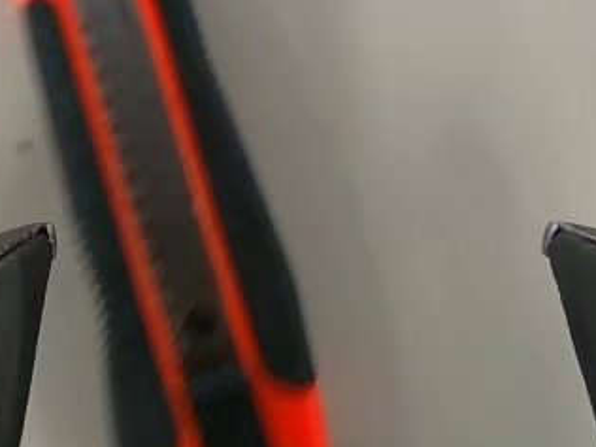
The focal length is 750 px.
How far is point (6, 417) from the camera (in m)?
0.083
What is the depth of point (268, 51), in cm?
13.2
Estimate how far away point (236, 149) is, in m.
0.122
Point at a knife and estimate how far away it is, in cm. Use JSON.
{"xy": [166, 251], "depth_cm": 11.9}
